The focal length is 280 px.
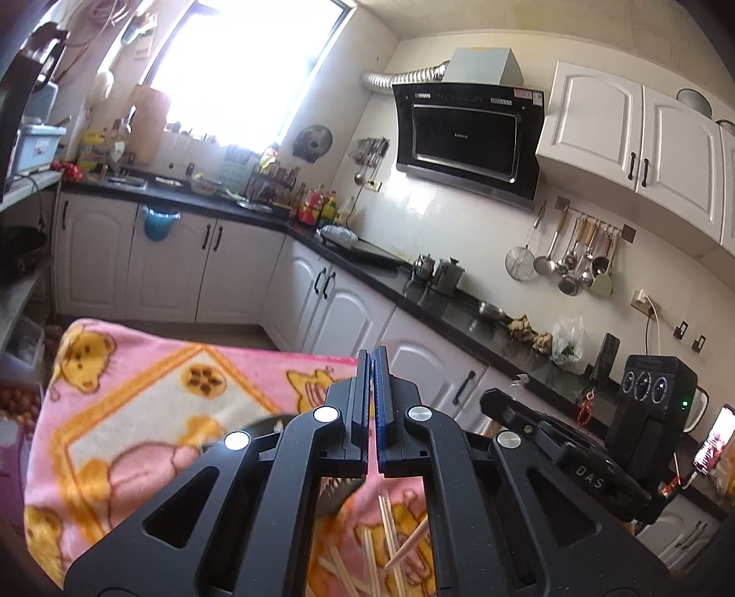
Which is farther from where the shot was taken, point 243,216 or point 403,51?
point 403,51

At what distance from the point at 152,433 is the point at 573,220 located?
1.578m

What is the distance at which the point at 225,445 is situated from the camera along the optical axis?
0.202ft

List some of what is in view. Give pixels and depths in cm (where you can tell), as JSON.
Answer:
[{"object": "dark countertop", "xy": [414, 276]}, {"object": "pink bear blanket", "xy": [138, 391], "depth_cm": 33.6}]

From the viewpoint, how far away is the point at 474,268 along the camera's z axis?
1.373 meters

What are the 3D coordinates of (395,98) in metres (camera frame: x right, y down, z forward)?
(0.171, -1.145, 1.382)

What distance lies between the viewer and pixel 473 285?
1.365m

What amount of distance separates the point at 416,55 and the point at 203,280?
89.82 inches

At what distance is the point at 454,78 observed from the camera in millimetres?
1126

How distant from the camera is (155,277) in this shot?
3.534ft

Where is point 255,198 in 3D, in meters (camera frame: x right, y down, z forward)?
(-0.726, -0.616, 1.674)

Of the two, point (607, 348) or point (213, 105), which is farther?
point (213, 105)

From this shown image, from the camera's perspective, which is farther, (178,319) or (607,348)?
(178,319)

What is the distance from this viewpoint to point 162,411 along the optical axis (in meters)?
0.332

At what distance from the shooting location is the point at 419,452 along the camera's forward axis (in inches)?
2.69

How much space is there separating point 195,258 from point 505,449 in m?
1.443

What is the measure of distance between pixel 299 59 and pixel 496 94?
1504 mm

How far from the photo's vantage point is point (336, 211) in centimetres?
191.4
